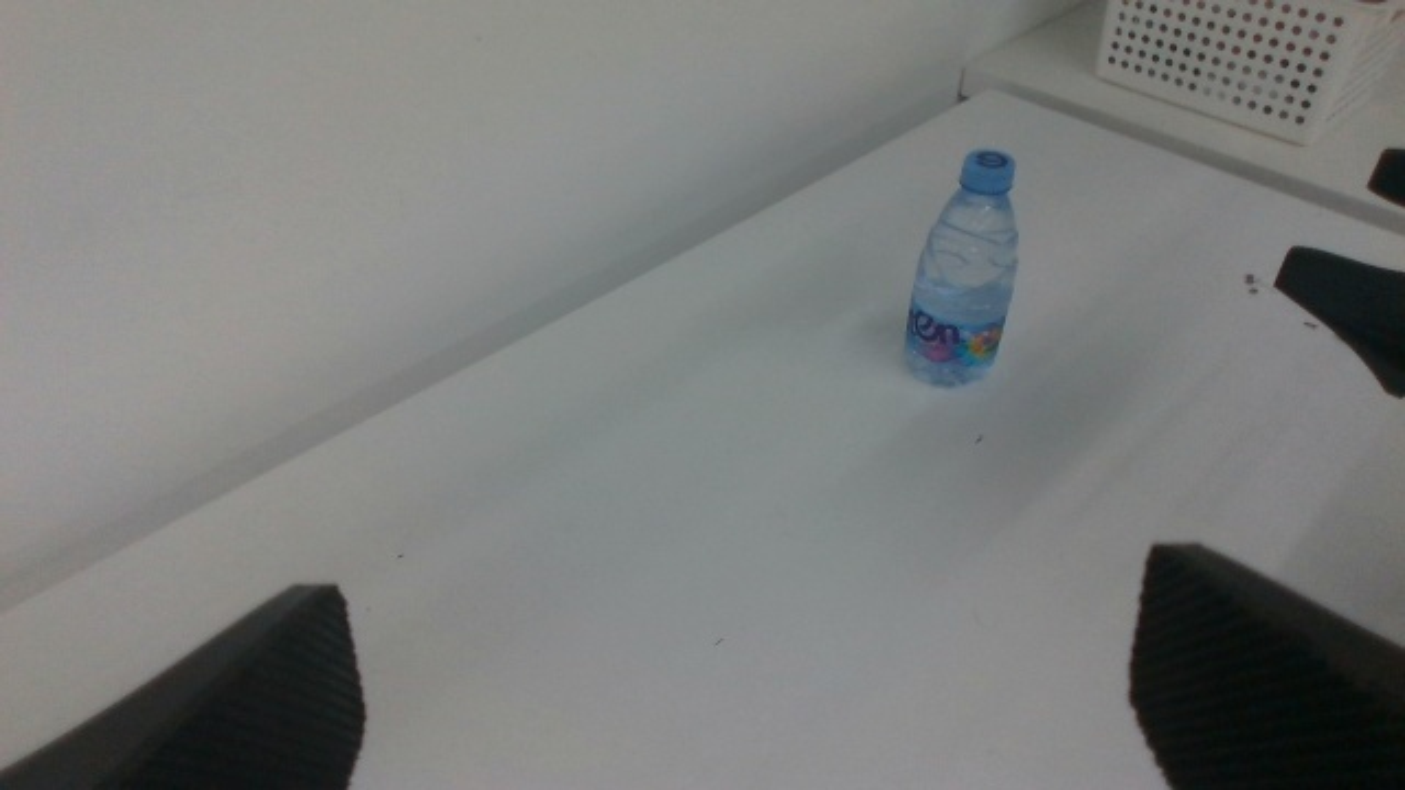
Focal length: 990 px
Input: Is the bottle's width bigger than 100 millimetres?
[a] No [b] Yes
Output: a
Input: Please tell me whether the white perforated bin or the bottle is farther from the camera.
[a] the white perforated bin [b] the bottle
Output: a
Input: Please compute the straight-line distance between the white perforated bin at 1276,64 and the bottle at 962,286.
[a] 458 millimetres [b] 273 millimetres
Output: a
